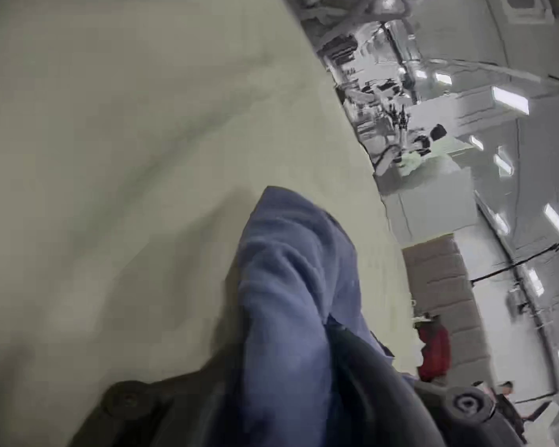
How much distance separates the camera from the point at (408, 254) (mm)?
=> Around 1244 mm
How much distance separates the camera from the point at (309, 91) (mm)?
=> Around 420 mm
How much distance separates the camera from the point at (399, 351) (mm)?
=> Around 466 mm
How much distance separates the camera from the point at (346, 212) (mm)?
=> Around 383 mm
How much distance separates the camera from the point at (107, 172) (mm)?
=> Around 76 mm
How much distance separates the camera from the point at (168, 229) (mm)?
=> Around 102 mm
